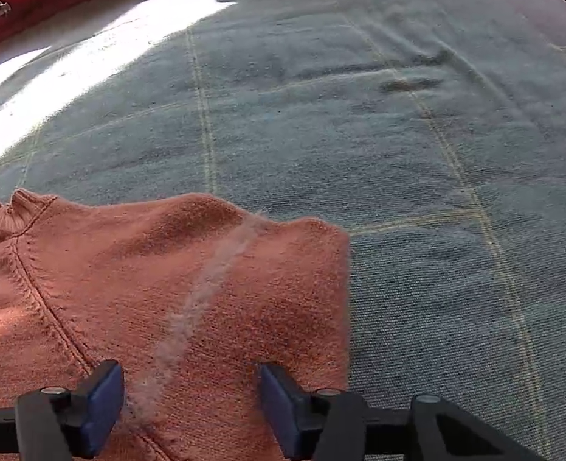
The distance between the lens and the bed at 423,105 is 12 in.
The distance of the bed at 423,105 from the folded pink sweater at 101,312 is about 10 in.
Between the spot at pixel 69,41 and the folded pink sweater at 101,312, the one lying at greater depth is the spot at pixel 69,41.
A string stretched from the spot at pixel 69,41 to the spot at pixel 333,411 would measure 22 in.
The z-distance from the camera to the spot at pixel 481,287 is 9 in.
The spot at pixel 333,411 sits 4 in from the camera.
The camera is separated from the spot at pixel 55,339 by 7 in.
